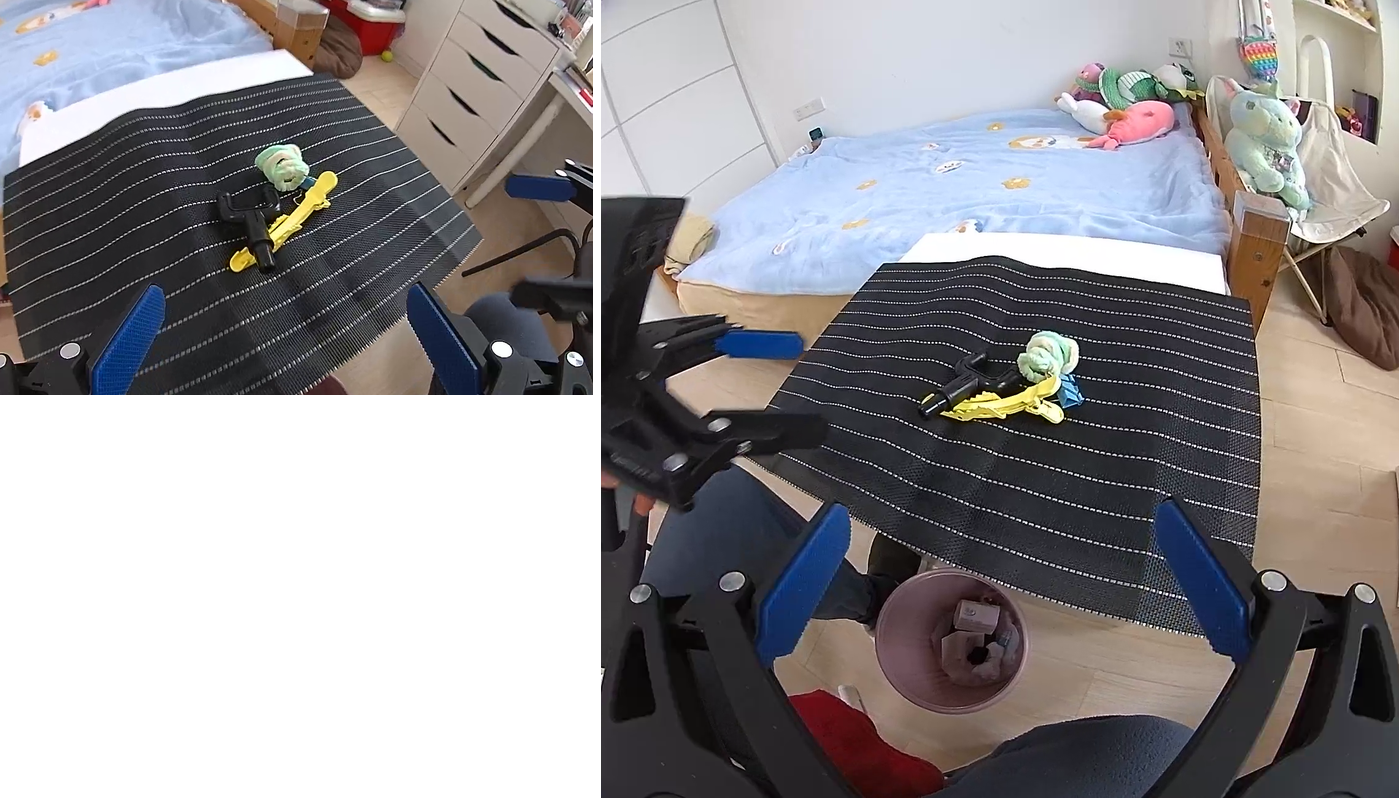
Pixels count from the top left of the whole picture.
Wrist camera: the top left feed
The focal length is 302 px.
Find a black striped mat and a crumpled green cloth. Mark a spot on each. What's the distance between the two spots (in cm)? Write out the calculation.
Black striped mat: at (136, 215), depth ≈ 22.1 cm
Crumpled green cloth: at (282, 166), depth ≈ 24.2 cm
Offset across the image ≈ 12.4 cm
Depth offset = 24.2 − 22.1 = 2.1 cm
Total distance = √(offset across the image² + depth offset²) = √(12.4² + 2.1²) = 12.6 cm
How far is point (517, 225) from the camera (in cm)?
101.2
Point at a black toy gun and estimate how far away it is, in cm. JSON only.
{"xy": [251, 221], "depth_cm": 21.7}
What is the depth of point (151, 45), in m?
0.491
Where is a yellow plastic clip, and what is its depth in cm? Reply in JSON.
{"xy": [297, 215], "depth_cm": 23.4}
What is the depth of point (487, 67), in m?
0.687
